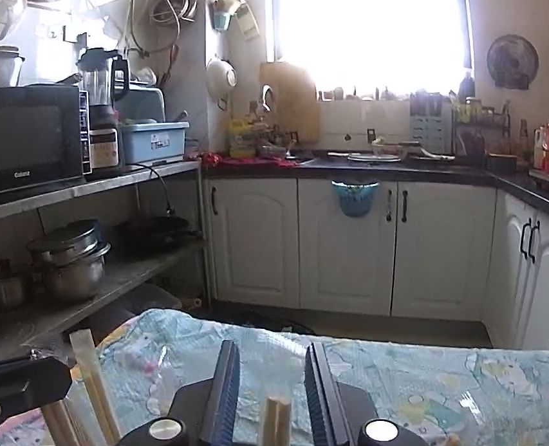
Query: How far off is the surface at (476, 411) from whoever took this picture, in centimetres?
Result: It's about 37.9cm away.
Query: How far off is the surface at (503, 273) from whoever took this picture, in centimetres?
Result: It's about 127.5cm away.
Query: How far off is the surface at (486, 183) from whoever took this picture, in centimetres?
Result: It's about 140.4cm away.
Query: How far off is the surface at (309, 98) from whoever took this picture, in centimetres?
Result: It's about 207.2cm away.
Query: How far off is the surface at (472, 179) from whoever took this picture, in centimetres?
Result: It's about 142.0cm away.
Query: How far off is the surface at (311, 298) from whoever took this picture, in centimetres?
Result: It's about 173.9cm away.
